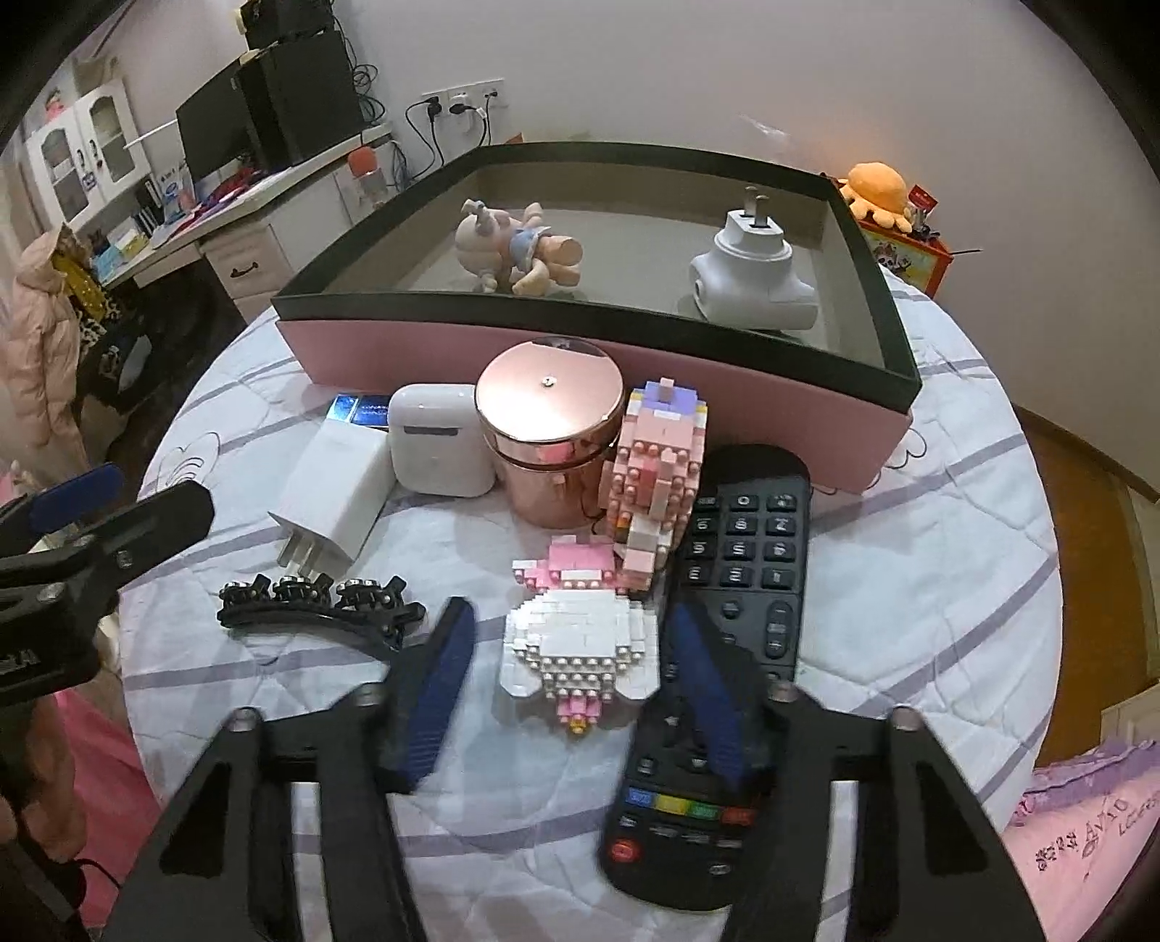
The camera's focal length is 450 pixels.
- Reading the picture upward from its lower edge, which comes last, the rose-gold jar or the black remote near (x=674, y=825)?
= the rose-gold jar
- Sorting by position in the frame with the lowest in the image listed first, which of the black remote or the rose-gold jar comes first?
= the black remote
